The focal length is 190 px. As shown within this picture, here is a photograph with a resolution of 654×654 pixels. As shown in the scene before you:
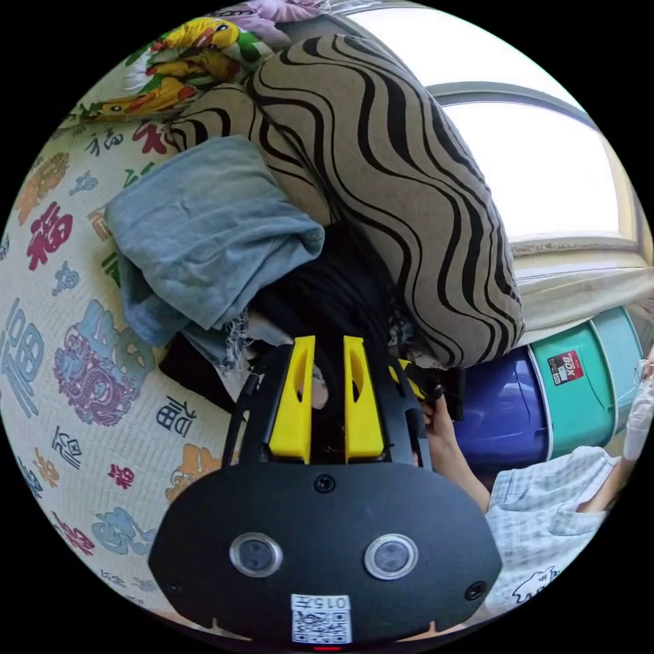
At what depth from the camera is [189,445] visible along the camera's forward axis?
5.44 inches
